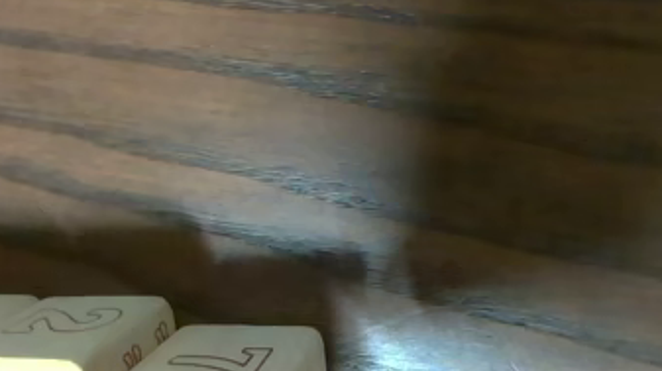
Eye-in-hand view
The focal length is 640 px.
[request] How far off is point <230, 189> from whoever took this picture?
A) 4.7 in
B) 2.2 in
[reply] A
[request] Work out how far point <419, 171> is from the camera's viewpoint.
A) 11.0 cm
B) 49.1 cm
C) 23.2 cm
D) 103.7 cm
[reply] A
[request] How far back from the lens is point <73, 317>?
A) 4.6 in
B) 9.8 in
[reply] A
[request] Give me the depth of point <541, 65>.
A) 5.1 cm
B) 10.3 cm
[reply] B
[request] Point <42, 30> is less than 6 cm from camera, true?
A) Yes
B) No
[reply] B
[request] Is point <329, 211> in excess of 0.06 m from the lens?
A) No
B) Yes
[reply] B
